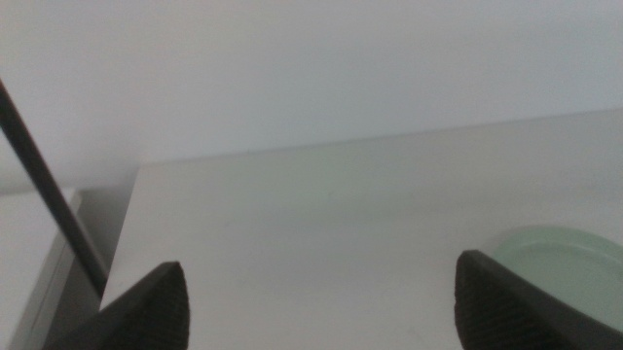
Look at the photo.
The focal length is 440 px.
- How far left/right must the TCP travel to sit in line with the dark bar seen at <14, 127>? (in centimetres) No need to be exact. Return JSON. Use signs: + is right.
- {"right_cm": -28}
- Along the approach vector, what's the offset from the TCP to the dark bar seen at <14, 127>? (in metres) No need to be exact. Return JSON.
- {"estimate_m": 0.31}
